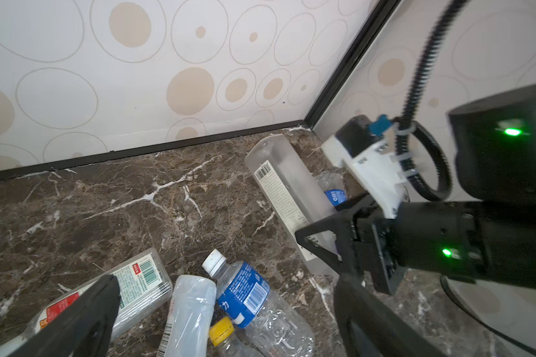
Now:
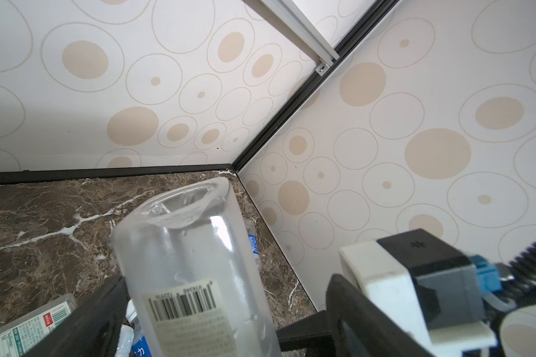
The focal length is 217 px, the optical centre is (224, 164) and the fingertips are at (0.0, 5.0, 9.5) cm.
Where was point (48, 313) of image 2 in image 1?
[136, 263]
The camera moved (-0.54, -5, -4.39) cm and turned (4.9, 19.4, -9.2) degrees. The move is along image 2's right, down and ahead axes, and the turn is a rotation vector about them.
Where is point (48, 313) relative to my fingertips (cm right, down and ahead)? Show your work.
Match in image 1: (136, 263)
Lens distortion: small
Corrected for the turn = (136, 263) rotated by (-4.9, -19.4, 9.2) degrees = (1, 289)
Disparity in x = 1 - 48 = -47 px
Pixels from centre = 1 - 224 = -223 px
Depth = (focal length · move right - pixels from centre · move ahead) / disparity = (217 · (-0.54) - (-223) · (-4.39)) / (-47) = (-117.18 - 978.97) / (-47) = -1096.15 / (-47) = 23.3 cm
Right of the camera ≈ -18.9 cm
Down from the camera ≈ 15.0 cm
From the fingertips = (right, down, depth) - fingertips = (-18.9, 15.0, 23.3) - (0.0, 5.0, 9.5) = (-18.9, 10.0, 13.8) cm
Would the fingertips close on that exact spot? no
